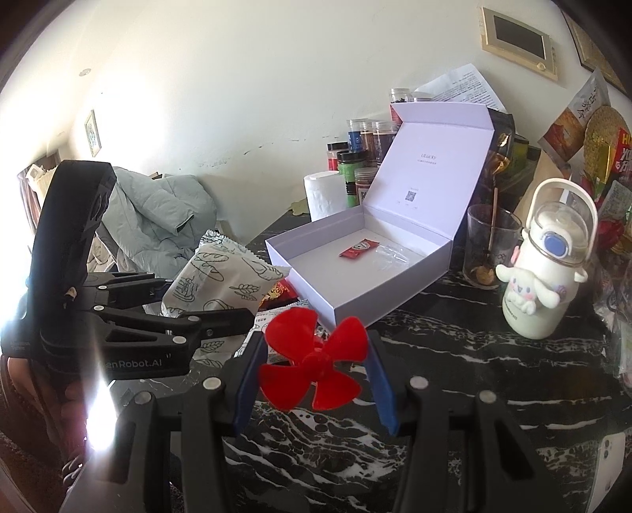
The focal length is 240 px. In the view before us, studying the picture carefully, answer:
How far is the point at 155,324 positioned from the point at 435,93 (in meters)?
0.69

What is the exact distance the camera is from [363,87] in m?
0.51

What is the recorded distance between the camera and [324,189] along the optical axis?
464 millimetres

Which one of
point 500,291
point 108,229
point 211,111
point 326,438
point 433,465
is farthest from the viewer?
point 211,111

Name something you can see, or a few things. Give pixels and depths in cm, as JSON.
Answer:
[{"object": "red plastic propeller", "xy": [311, 362], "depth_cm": 9.7}]

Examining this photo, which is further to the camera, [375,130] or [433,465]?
[375,130]

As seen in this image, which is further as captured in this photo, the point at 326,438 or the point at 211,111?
the point at 211,111

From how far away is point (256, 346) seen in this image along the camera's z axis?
3.98 inches

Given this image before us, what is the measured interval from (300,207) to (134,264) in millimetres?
614

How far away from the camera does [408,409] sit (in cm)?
6.6

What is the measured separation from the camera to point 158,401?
0.07 meters

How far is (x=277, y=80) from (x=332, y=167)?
355 millimetres

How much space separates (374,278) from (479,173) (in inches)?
9.84

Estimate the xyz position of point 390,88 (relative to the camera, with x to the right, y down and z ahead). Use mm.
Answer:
(205, -491, 483)

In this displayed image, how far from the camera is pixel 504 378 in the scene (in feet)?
0.62

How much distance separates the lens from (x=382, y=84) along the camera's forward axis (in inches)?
19.08

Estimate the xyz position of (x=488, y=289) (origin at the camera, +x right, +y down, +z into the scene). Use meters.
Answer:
(0.268, 0.025, 0.301)

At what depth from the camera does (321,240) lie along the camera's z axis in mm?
478
